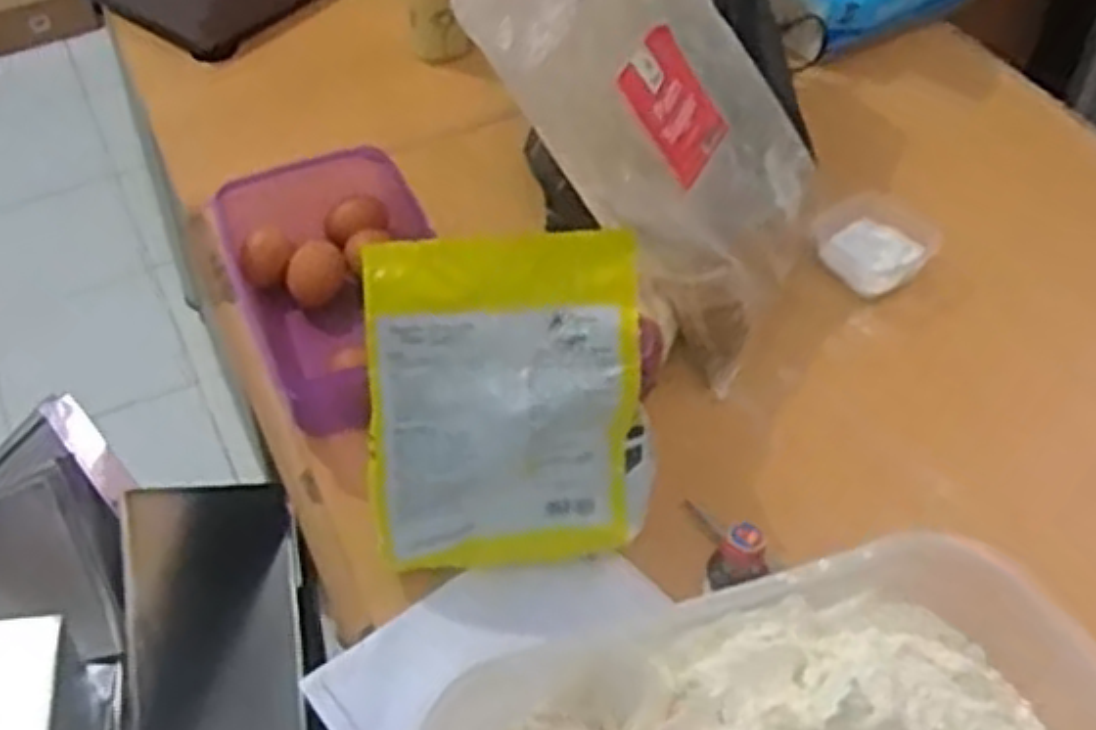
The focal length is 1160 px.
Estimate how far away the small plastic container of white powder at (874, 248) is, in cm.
88.4
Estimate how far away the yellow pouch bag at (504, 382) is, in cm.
68.1
